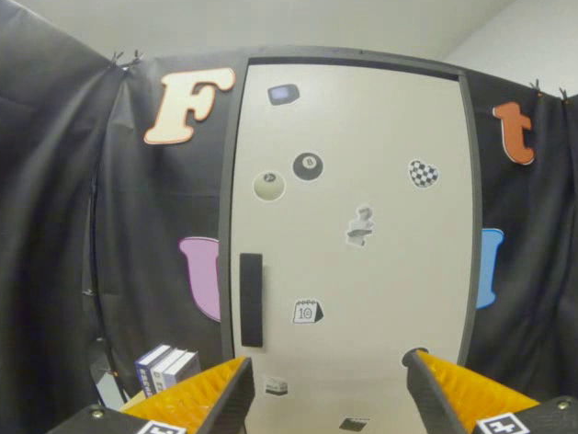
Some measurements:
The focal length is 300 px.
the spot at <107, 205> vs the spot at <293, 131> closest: spot at <293, 131>
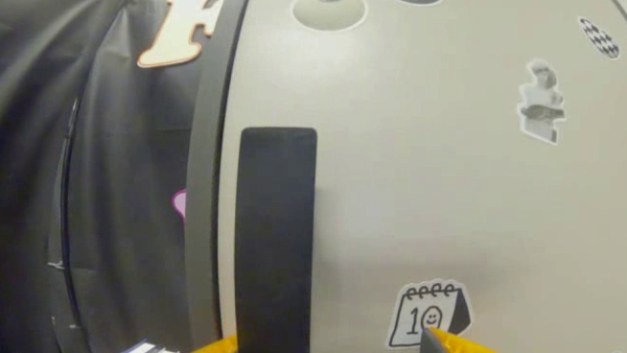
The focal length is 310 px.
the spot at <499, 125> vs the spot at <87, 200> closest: spot at <499, 125>
